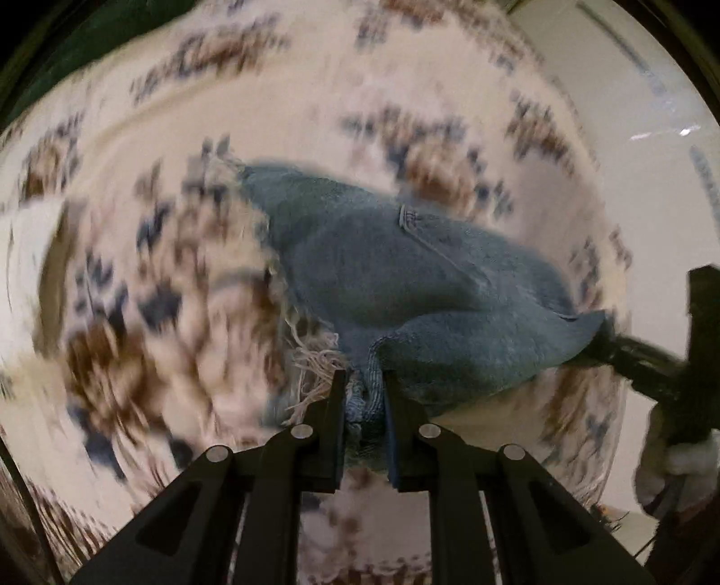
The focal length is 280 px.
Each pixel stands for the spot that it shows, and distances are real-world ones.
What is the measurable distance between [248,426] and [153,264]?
0.545 feet

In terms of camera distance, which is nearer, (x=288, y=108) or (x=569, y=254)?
(x=288, y=108)

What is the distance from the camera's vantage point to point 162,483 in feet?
0.560

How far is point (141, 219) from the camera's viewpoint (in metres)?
0.194

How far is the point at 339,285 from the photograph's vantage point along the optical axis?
15.1 cm

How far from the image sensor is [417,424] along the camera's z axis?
7.8 centimetres

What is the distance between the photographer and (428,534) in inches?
8.99

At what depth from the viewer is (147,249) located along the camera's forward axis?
194mm

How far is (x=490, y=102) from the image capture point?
31.8cm

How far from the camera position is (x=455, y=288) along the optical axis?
0.137m

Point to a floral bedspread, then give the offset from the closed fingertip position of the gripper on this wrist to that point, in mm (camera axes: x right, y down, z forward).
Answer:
(149,251), offset (-195, -84, 64)

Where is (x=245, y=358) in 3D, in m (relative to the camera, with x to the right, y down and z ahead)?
(-0.095, 0.043, 0.208)

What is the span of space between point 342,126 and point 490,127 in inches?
8.84

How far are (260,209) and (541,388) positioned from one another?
14.43 inches

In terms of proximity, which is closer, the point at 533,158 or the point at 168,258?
the point at 168,258

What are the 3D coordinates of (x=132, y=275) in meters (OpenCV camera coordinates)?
(-0.211, -0.028, 0.188)

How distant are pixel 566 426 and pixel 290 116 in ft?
1.738

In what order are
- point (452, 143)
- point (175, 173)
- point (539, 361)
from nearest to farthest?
point (539, 361)
point (175, 173)
point (452, 143)
